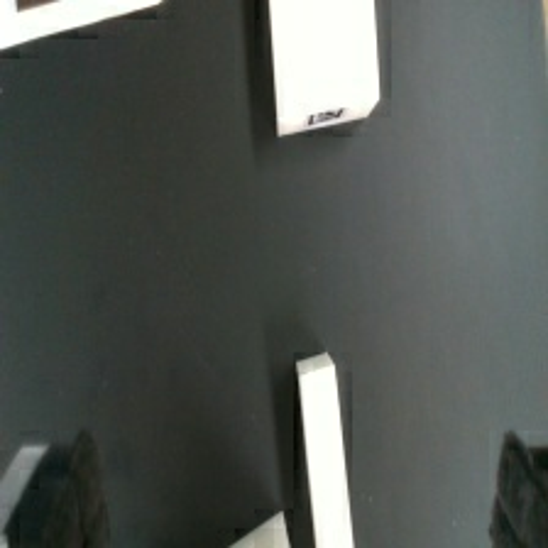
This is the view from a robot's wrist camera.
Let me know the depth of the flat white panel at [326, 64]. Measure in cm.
22.0 centimetres
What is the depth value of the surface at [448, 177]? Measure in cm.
25.2 centimetres
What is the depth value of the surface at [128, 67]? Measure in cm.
24.7 centimetres
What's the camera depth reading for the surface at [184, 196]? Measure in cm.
24.9 centimetres
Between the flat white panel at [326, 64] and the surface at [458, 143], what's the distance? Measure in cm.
9.7 centimetres
